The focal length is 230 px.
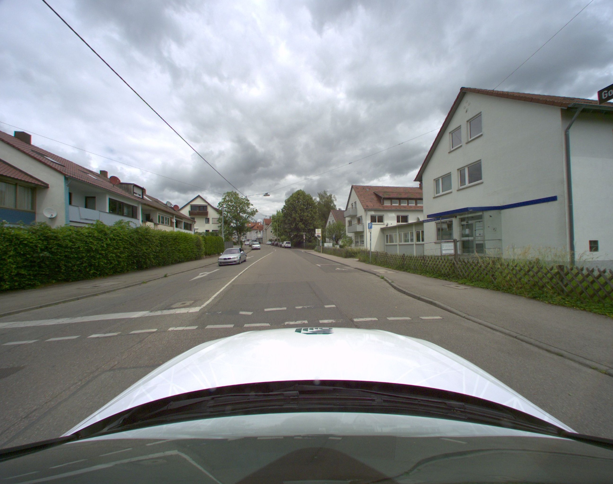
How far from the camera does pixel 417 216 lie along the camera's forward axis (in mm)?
34671

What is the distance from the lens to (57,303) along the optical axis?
718 centimetres

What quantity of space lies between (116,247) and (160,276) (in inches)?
113

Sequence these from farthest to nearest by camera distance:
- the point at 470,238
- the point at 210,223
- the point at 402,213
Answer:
1. the point at 210,223
2. the point at 402,213
3. the point at 470,238

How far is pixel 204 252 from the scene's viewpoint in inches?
999

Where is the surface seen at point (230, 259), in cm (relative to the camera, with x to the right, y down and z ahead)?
(-648, 150, 1845)

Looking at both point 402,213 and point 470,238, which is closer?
point 470,238

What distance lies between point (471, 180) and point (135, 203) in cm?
3034

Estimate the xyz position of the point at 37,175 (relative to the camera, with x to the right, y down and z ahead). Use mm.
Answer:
(-18197, -4310, 15289)

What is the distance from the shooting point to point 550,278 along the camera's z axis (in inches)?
221

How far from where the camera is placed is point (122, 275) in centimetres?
1341

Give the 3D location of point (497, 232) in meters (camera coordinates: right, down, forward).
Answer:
(10.10, -0.43, 12.42)

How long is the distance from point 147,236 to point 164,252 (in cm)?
253

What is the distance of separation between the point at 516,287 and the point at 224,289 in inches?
348

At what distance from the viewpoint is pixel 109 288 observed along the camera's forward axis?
948 centimetres

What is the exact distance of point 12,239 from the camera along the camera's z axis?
28.1 ft

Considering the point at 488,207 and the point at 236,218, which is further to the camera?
the point at 236,218

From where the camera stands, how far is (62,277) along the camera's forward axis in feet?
35.2

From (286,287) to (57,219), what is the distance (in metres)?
18.1

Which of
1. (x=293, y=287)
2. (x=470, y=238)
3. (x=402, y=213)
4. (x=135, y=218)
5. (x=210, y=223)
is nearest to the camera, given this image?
(x=293, y=287)

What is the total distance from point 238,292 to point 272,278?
9.37 feet

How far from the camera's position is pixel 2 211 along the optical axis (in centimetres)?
1320

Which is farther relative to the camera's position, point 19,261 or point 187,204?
point 187,204
